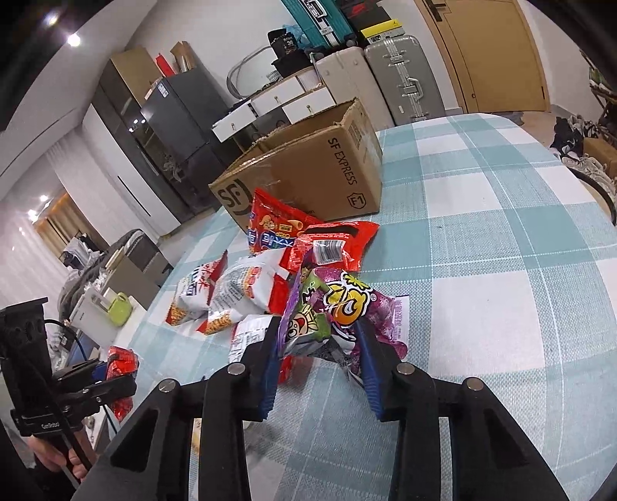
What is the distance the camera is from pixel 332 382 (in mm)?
162

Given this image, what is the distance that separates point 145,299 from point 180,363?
5.156 ft

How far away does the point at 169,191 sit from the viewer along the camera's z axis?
2675 millimetres

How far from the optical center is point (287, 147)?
242mm

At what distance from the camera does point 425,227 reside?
0.225 metres

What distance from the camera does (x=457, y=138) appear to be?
32.7 centimetres

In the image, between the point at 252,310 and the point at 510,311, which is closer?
the point at 510,311

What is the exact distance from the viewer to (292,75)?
4.527 ft

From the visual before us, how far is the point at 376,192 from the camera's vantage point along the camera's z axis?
27.6 centimetres

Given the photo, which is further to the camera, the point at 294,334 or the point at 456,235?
the point at 456,235

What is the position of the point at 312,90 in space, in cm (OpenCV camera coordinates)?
(-5.2, -136.4, 145.8)

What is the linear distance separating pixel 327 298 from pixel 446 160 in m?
0.306

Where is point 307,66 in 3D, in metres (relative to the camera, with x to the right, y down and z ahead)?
(-0.089, -1.565, 1.343)

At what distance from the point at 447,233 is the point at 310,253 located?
13.8cm

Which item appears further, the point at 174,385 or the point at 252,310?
the point at 252,310

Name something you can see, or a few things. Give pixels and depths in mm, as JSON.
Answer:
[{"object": "purple snack packet", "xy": [332, 308], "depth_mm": 125}]

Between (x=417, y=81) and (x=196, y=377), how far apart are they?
186.0 cm

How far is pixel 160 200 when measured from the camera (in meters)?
2.822
